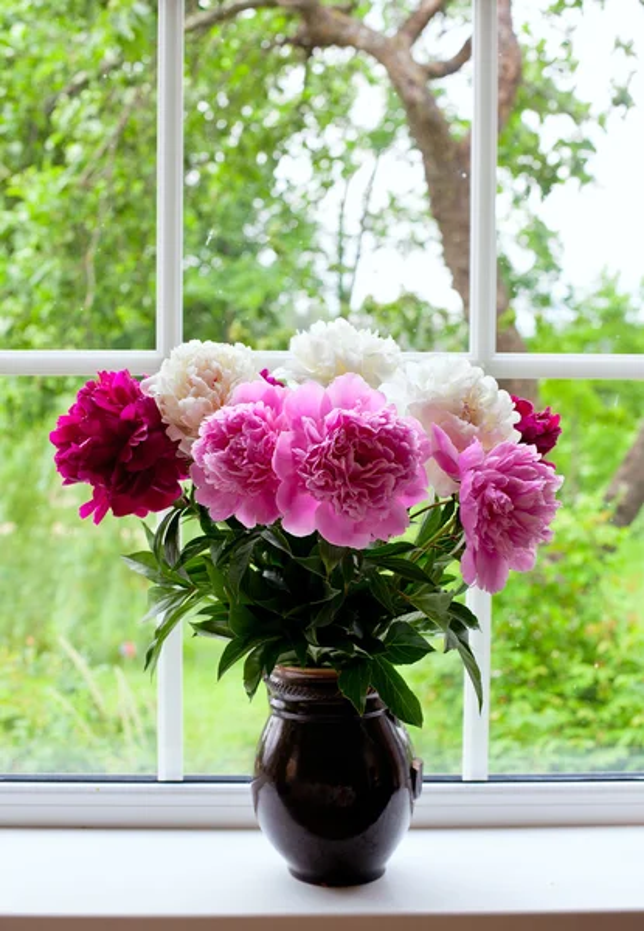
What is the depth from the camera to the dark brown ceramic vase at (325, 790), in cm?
124.6
